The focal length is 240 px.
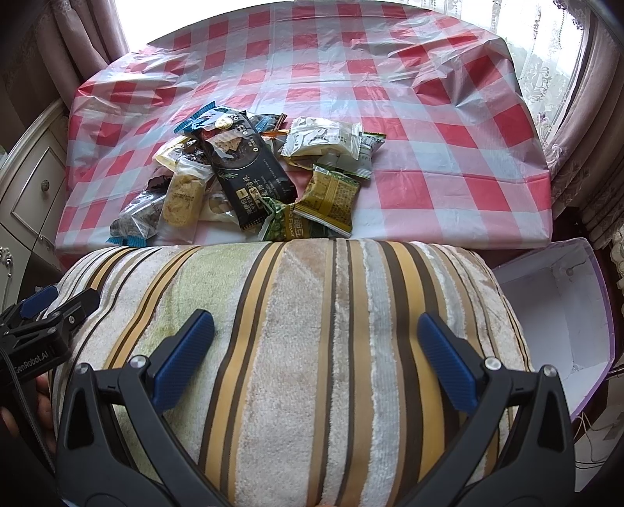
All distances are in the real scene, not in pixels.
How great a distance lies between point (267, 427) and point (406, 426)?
53mm

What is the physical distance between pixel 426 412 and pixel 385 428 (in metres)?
0.018

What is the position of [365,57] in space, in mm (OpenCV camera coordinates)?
(104, -389, 384)

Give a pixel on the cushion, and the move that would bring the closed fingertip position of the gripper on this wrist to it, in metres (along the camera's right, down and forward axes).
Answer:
(312, 351), offset (-0.003, 0.009, -0.034)

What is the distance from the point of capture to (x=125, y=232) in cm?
19.6

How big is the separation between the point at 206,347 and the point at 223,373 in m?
0.015

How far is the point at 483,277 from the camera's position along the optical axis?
0.461ft

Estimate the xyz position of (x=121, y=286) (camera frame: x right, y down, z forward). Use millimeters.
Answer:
(-138, 31, 127)

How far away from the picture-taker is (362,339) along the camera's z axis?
9.9 centimetres

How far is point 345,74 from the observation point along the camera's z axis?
0.374 metres

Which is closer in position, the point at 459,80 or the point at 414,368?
the point at 414,368

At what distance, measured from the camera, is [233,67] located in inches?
16.47

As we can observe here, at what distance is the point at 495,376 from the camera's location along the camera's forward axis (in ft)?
0.182

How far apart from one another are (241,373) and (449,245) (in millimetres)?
203

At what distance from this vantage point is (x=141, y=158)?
0.306 m

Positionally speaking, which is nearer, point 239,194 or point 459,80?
point 239,194

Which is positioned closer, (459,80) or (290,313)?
(290,313)

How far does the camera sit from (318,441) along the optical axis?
0.065 meters
